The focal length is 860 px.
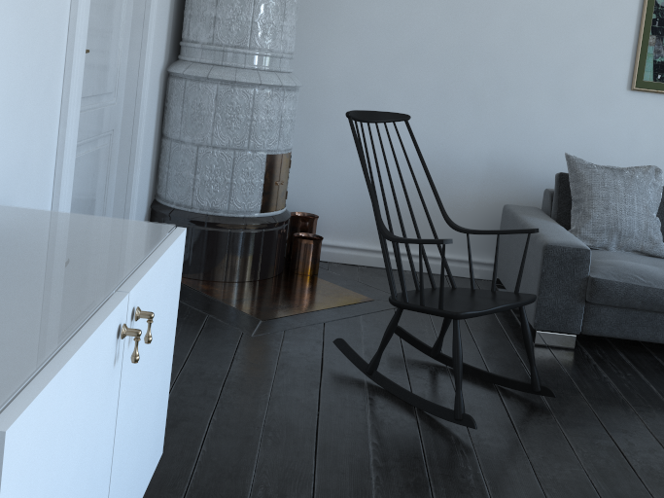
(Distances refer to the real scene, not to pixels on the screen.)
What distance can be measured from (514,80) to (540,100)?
0.63 ft

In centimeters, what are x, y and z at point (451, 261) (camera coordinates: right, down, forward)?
(71, 7, 510)

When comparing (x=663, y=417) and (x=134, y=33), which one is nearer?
(x=663, y=417)

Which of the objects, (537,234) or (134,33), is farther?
(537,234)

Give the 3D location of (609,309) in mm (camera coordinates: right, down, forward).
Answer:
(1270, 275, 3973)

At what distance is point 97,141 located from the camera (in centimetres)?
357

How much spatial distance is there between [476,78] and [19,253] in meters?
5.75

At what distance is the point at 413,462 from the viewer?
9.11 ft

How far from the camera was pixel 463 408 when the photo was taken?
119 inches

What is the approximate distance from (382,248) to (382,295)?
1259 mm

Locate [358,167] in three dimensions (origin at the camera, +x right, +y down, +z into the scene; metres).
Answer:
(0.15, -0.47, 5.00)

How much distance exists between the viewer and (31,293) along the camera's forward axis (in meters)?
8.68

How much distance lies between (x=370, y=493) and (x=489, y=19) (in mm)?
3098

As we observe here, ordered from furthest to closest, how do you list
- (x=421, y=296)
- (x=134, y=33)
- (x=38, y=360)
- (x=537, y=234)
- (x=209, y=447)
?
(x=38, y=360), (x=537, y=234), (x=134, y=33), (x=421, y=296), (x=209, y=447)

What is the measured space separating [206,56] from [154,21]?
1.46 feet

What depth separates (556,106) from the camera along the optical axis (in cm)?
490

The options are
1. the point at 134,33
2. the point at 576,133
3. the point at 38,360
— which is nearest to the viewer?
the point at 134,33

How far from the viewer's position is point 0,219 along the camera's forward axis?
905 centimetres

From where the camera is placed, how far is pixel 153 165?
14.7ft

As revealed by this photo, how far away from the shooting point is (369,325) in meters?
4.04

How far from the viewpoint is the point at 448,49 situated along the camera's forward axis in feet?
15.9

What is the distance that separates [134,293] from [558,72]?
3.73 metres

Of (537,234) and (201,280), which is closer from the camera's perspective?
(537,234)
